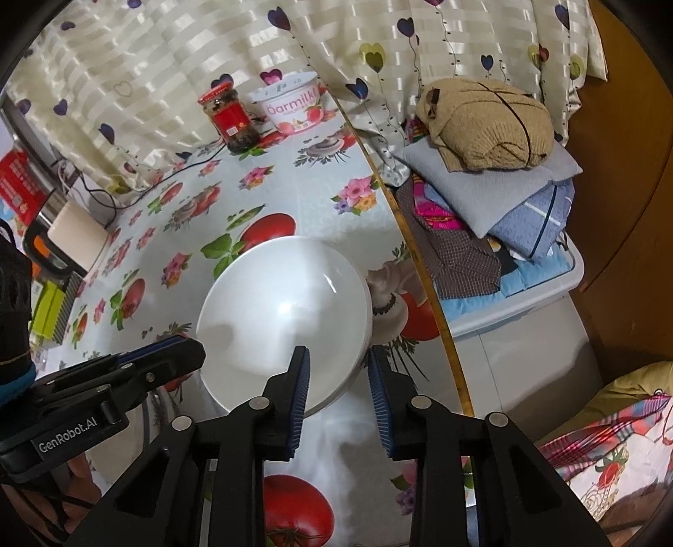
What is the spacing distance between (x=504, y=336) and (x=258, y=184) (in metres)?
0.813

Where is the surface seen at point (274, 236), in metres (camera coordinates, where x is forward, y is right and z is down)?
(0.256, -0.063, -0.051)

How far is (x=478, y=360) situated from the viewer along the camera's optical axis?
2.292 ft

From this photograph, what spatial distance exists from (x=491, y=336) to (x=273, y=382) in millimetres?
826

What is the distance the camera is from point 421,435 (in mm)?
67

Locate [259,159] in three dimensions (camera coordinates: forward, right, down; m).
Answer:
(0.365, -0.121, -0.202)

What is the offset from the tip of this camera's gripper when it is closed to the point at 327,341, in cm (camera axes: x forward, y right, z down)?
(2.4, -0.6, -0.3)

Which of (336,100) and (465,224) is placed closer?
(336,100)

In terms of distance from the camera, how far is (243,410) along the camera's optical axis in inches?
2.87

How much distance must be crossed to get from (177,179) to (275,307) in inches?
19.50

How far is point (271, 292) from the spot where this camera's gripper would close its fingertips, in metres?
0.071

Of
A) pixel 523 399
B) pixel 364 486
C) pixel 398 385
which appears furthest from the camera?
pixel 523 399

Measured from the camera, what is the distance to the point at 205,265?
0.271 metres

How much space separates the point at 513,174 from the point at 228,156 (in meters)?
0.545

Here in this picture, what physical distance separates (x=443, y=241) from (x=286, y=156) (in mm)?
334

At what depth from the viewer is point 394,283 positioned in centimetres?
18.7

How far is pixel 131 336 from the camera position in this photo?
0.261m

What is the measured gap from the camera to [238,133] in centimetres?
36.6

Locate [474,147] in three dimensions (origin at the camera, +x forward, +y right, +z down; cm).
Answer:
(33.9, 23.0, -23.1)

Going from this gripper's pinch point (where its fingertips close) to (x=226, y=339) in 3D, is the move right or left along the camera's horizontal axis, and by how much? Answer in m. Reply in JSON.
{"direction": "left", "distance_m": 0.075}

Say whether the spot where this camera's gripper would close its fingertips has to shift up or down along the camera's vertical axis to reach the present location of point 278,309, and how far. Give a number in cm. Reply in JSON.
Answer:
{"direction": "up", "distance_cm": 2.0}

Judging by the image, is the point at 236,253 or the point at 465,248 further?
the point at 465,248

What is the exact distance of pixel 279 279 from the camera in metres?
0.170

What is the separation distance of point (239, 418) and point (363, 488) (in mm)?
114

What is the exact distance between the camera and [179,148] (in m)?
0.474

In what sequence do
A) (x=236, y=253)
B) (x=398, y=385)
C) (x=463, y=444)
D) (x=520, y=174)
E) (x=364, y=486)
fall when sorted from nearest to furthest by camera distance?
(x=463, y=444)
(x=398, y=385)
(x=364, y=486)
(x=236, y=253)
(x=520, y=174)
